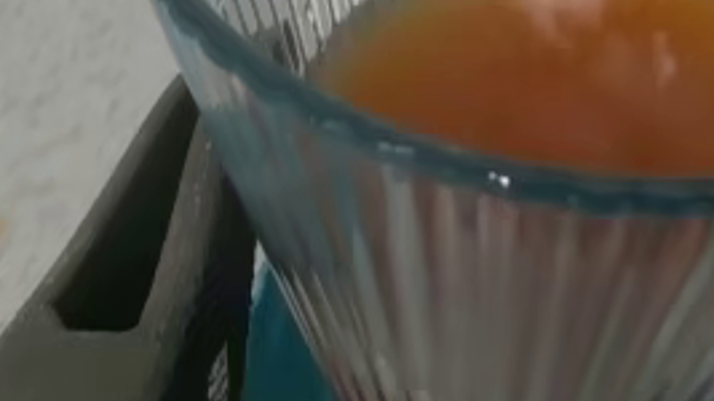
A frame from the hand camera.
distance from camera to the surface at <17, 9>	0.487 m.
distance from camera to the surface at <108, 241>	0.092 m.
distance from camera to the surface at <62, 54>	0.470 m.
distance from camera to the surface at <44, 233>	0.403 m.
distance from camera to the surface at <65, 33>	0.480 m.
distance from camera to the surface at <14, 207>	0.410 m.
